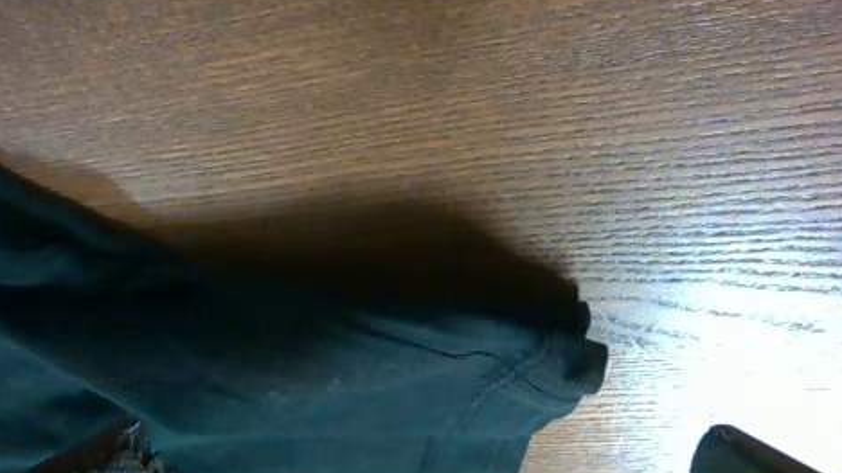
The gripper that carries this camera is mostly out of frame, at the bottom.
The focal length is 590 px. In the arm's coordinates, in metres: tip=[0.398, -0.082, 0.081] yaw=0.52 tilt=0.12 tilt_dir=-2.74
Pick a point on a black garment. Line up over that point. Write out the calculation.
Black garment: at (342, 414)
Spot straight below the gripper: (460, 236)
Error right in the picture ≈ -0.038 m
Error up in the picture ≈ -0.067 m
Picture right, in the arm's axes = (cos(yaw), sin(yaw)) = (cos(0.52), sin(0.52)) = (0.868, 0.497)
Picture up, in the arm's axes = (-sin(yaw), cos(yaw)) = (-0.497, 0.868)
Move = error right · picture right + error up · picture up = -0.038 · (0.868, 0.497) + (-0.067) · (-0.497, 0.868) = (0.000, -0.077) m
New position = tip + move = (0.398, -0.082) + (0.000, -0.077) = (0.398, -0.159) m
Distance to move = √(0.000² + (-0.077)²) = 0.077 m
Lined up before the move (within 0.02 m)? 0.077 ≥ 0.02, so no
